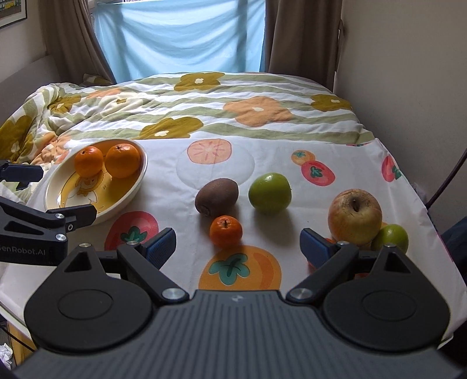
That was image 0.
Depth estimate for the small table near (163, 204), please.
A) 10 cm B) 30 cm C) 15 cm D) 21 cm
B
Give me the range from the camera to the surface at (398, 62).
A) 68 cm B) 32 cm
A
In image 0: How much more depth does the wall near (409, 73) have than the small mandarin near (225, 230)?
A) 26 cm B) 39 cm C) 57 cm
B
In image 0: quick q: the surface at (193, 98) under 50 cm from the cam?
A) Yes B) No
B
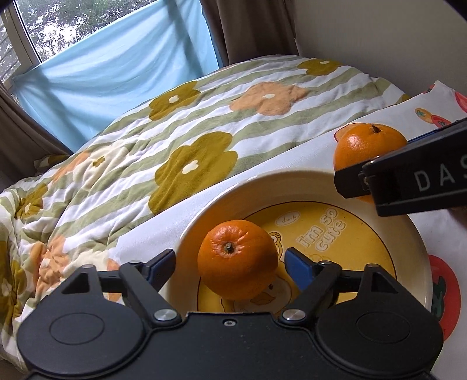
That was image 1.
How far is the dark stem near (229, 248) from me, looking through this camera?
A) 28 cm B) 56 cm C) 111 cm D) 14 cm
D
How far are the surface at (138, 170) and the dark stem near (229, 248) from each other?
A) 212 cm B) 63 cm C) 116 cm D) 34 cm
B
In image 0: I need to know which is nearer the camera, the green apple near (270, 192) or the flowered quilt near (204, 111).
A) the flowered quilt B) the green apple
B
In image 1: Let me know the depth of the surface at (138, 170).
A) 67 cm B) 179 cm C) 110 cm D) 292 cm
A
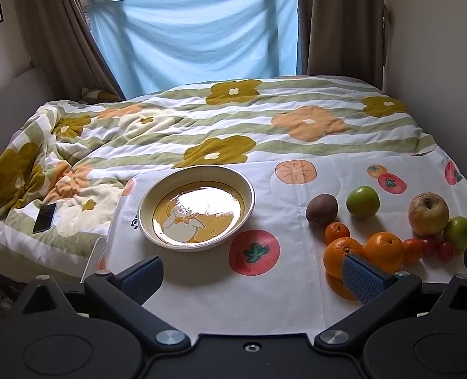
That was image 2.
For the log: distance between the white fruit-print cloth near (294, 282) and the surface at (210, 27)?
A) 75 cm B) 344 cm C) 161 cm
C
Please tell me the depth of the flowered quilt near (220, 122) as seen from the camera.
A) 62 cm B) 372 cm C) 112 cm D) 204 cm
C
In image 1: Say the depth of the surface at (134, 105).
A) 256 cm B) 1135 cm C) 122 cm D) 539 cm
C
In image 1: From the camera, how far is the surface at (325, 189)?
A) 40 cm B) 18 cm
B
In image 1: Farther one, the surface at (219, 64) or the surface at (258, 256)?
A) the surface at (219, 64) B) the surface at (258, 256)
A
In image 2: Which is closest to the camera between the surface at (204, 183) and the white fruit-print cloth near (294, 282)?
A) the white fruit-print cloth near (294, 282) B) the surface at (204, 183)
A
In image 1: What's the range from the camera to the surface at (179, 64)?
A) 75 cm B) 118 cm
B
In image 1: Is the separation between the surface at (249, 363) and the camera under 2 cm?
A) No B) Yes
A
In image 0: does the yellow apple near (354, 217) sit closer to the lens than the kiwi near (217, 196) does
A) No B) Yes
B
